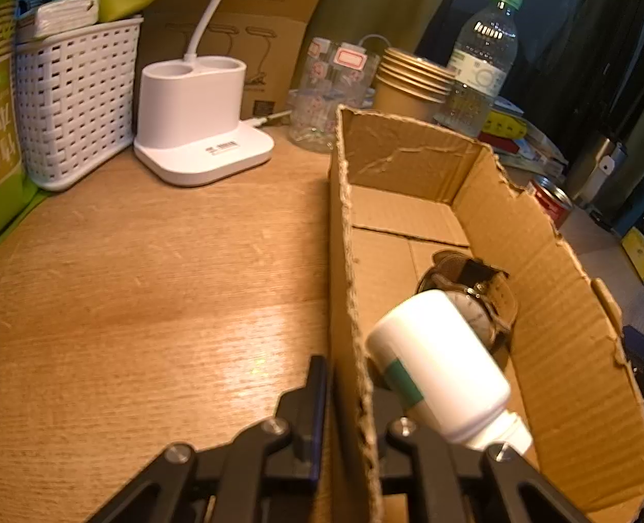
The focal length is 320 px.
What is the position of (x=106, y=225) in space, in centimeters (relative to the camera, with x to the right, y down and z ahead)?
(-13.3, -2.5, 16.1)

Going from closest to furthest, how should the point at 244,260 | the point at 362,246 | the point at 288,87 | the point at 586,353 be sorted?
the point at 586,353, the point at 244,260, the point at 362,246, the point at 288,87

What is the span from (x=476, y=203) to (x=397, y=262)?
0.09m

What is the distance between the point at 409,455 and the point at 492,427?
0.159 ft

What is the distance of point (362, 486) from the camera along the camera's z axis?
0.201ft

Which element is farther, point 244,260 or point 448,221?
point 448,221

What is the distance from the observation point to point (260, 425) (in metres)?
0.07

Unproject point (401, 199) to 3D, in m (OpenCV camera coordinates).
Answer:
(0.064, -0.051, 0.248)

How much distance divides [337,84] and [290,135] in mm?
71

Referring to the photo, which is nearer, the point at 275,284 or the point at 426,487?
the point at 426,487

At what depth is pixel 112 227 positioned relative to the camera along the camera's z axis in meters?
0.16

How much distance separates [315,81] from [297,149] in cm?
6.7

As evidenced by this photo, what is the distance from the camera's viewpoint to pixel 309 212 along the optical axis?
0.21 meters

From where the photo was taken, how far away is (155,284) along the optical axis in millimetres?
144

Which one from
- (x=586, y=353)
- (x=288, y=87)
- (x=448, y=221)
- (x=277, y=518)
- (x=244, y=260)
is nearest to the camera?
(x=277, y=518)

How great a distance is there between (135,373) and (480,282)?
0.19 m

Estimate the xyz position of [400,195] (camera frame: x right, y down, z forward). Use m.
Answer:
(0.064, -0.055, 0.252)

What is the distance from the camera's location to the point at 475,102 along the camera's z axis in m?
0.27

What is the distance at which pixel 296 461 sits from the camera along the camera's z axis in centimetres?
6.7

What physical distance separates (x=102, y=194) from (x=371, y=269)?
19.2 centimetres

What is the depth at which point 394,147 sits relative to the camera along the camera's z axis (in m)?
0.23

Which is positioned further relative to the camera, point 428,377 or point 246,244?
point 246,244

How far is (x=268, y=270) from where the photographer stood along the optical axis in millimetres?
169
